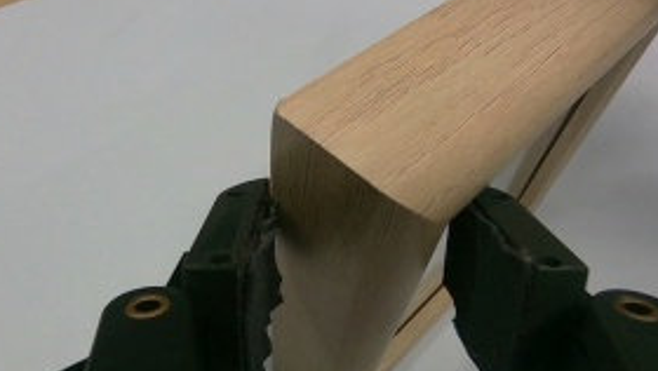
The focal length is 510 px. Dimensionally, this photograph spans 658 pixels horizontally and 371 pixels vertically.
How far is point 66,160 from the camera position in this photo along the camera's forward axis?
23.7cm

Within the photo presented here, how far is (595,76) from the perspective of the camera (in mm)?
105

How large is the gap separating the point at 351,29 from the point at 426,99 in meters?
0.244

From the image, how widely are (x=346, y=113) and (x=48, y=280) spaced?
6.47 inches

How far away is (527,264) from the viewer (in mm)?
72

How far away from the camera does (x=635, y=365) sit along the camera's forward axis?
59mm

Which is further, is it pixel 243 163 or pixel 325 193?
pixel 243 163

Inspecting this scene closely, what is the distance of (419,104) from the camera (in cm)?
8.8

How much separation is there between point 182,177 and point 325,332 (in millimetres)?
142

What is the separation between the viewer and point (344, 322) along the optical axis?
101 millimetres

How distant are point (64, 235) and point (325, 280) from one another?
0.510ft

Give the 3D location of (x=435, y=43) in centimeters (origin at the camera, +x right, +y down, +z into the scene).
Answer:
(2.0, -2.7, 9.9)

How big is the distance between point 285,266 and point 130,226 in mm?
128

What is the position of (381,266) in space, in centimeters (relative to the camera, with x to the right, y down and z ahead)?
(0.9, 1.4, 8.6)

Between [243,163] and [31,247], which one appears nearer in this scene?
[31,247]

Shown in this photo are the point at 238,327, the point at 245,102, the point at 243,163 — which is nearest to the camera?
the point at 238,327

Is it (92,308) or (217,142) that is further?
(217,142)

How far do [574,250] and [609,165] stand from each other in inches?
2.36

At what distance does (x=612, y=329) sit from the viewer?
64 millimetres

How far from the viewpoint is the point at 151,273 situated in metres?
0.198

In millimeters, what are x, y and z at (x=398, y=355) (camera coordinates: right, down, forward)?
(24, 59, 174)

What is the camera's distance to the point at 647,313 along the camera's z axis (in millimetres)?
69

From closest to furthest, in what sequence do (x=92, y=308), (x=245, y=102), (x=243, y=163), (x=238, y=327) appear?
(x=238, y=327) → (x=92, y=308) → (x=243, y=163) → (x=245, y=102)
